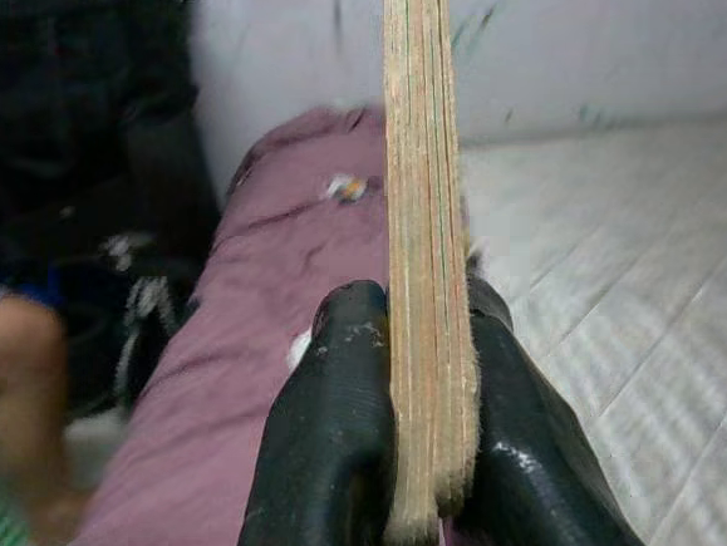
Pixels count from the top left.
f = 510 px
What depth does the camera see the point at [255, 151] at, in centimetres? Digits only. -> 124.8
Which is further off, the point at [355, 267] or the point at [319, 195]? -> point at [319, 195]
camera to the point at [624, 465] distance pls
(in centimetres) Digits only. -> 48.6
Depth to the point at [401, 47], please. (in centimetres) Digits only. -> 9.5
